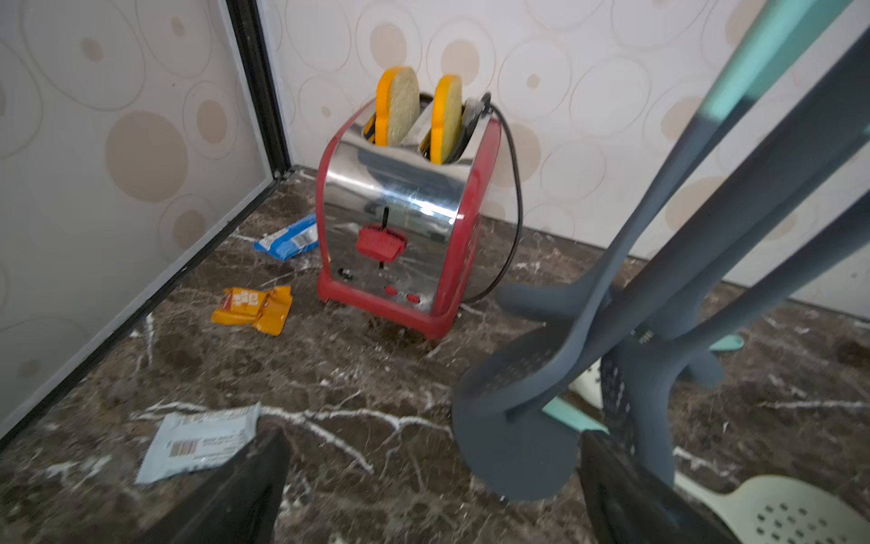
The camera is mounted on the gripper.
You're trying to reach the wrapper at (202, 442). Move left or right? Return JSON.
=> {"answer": "left"}
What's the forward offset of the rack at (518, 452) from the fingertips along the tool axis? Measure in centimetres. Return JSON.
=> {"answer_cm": 13.8}
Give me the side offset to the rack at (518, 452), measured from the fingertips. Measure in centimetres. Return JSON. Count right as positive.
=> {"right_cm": 8.9}
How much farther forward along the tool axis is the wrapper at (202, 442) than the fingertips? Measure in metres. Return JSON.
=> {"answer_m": 0.116}
